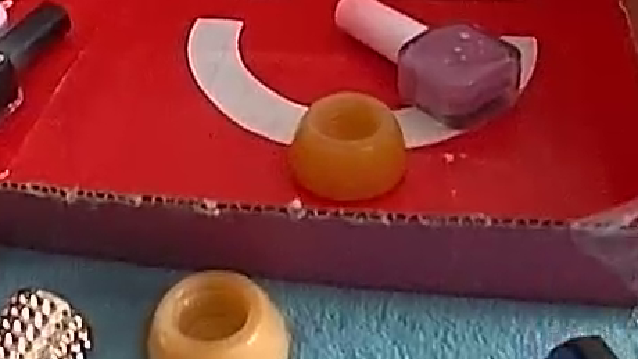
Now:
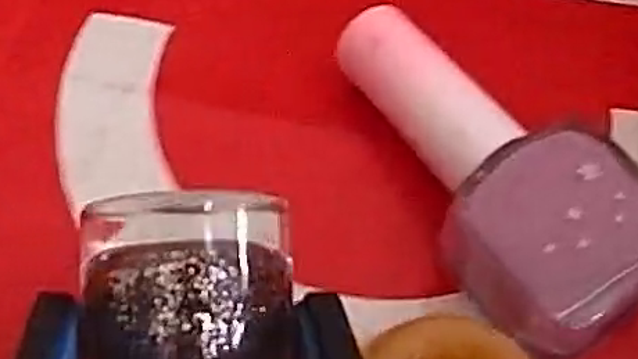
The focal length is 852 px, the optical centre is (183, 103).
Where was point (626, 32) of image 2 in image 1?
[497, 8]
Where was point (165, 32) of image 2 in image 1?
[239, 25]
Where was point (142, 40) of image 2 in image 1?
[228, 29]
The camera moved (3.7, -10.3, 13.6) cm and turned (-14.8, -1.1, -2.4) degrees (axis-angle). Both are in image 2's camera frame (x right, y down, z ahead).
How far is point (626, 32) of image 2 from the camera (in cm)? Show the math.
Match in image 1: (497, 8)
Lens distortion: too large to triangulate
Estimated depth ≈ 18.0 cm
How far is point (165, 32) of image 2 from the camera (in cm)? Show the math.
Match in image 1: (239, 25)
Lens distortion: small
Without the rotation = (239, 25) rotated by (14.8, 1.1, 2.4) degrees = (268, -205)
Shift in y = -205 - 32 = -237 px
Pixels from centre = -205 - 103 = -308 px
Depth = (focal length · move down - pixels from centre · move ahead) / shift = (852 · (-10.3) - (-308) · 13.6) / (-237) = (-8775.6 - (-4188.8)) / (-237) = -4586.8 / (-237) = 19.4 cm
